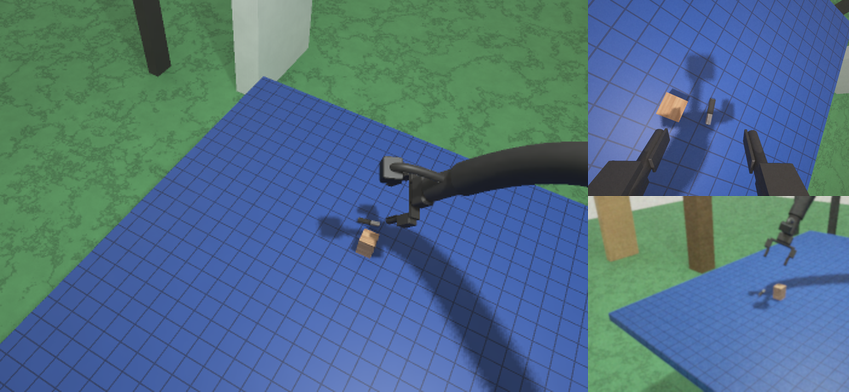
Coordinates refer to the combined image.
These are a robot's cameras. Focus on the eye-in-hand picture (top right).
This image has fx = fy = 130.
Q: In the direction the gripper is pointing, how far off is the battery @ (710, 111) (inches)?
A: Something like 4.2 in.
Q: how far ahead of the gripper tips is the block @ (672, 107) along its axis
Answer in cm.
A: It's 6.6 cm.
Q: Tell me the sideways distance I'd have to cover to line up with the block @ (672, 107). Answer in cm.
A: Around 5.1 cm left.
